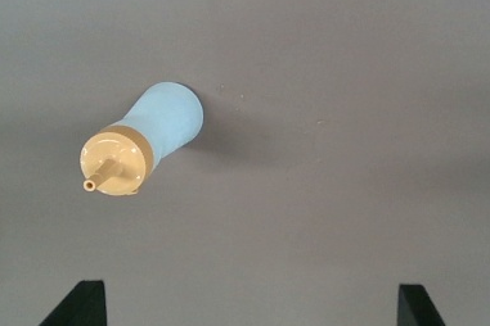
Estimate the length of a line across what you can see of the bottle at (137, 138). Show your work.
Actual size ≈ 4.7 cm
Opposite edges: (120, 120), (159, 162)
Size in pixels = √((159 − 120)² + (162 − 120)²) = 57 px
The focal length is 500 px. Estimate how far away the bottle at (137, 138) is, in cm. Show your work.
Distance = focal length × actual size ÷ size in pixels = 500 × 4.7 ÷ 57 = 41.2 cm
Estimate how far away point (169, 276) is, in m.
0.593
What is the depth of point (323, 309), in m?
0.589
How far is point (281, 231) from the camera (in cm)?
56.7
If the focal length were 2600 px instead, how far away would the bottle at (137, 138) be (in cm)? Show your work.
Distance = focal length × actual size ÷ size in pixels = 2600 × 4.7 ÷ 57 = 214.4 cm
